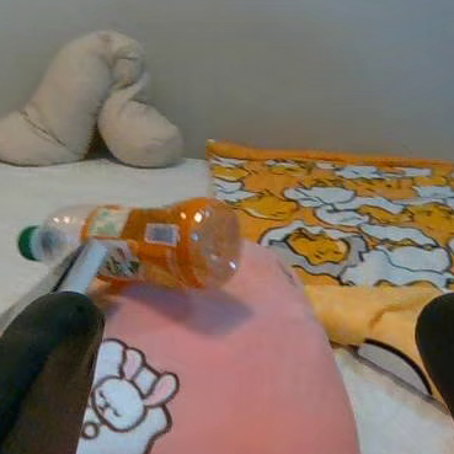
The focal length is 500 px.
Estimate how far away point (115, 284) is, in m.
0.343
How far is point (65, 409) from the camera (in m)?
0.083
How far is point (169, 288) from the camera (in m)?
0.343
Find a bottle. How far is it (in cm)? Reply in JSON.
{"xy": [185, 244], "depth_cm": 28.7}
